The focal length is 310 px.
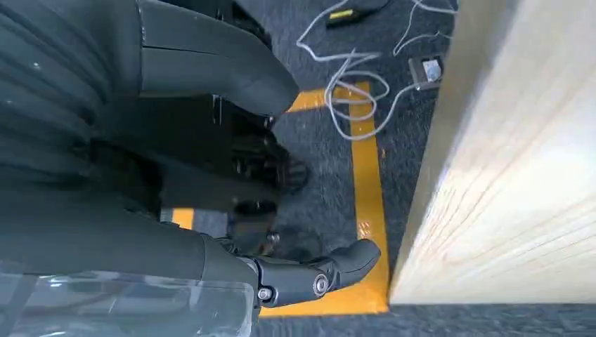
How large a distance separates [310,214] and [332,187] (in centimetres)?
8.6

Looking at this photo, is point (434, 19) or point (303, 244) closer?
point (303, 244)

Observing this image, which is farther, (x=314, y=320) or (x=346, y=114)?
(x=346, y=114)

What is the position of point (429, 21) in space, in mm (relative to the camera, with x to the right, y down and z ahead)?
(399, -458, 923)

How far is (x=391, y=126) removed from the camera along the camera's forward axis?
0.793 metres

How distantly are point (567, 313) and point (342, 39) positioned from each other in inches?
33.60

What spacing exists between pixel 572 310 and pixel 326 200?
0.503m

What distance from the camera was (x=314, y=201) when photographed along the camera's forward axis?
2.459ft

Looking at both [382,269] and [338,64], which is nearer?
[382,269]

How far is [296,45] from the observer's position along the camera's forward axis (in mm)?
970

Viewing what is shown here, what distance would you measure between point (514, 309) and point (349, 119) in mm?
546

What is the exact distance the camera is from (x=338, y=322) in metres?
0.624

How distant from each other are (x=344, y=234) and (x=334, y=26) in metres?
0.673

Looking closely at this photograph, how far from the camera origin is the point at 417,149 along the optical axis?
0.752m

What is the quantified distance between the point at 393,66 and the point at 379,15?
8.49 inches

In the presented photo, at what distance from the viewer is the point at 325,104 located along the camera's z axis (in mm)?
861

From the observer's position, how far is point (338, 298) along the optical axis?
644mm

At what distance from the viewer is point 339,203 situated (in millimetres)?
735

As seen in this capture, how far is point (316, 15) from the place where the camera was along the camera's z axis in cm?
101.0

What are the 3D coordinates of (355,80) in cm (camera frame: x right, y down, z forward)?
(16.4, -26.2, 87.9)

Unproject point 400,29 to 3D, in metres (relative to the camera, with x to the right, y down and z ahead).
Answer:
(0.314, -0.435, 0.926)
